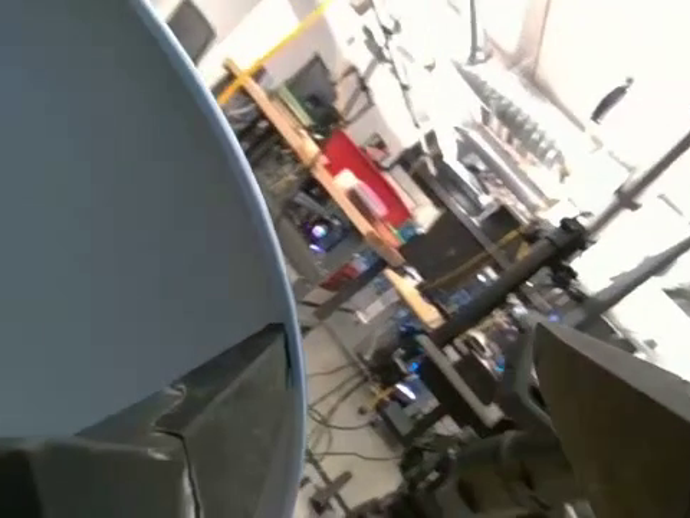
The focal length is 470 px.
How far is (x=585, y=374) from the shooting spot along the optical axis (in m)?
0.082

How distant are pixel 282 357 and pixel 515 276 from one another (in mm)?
890

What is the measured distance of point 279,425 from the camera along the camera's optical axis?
0.312 feet

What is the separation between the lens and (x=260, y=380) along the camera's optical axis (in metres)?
0.083

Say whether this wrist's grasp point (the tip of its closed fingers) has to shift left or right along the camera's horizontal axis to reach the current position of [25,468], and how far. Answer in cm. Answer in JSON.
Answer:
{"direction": "left", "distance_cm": 4.1}

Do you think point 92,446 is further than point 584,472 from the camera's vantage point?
No

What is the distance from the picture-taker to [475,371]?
0.921m

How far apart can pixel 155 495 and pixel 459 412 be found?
2.987ft

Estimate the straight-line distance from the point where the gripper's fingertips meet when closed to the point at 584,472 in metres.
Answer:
0.043

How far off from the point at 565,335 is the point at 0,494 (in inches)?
3.52

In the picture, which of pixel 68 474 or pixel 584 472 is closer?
pixel 68 474

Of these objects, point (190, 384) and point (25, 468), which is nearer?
point (25, 468)

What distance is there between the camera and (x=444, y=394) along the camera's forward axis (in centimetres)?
91.0

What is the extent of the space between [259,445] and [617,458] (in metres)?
0.061

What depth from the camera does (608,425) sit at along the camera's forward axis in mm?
76

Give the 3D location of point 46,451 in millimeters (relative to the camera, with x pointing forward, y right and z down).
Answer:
(37, -23, 15)

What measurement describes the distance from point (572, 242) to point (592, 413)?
36.40 inches

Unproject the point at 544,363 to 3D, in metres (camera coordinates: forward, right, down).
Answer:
(0.099, 0.043, 0.023)

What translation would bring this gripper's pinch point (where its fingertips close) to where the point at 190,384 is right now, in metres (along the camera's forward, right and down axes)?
(-0.036, -0.040, -0.001)

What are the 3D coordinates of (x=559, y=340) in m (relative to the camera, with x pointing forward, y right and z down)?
(0.091, 0.043, 0.016)

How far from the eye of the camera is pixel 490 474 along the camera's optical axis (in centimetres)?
33.9

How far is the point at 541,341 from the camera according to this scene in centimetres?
10.1

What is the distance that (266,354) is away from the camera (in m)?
0.085
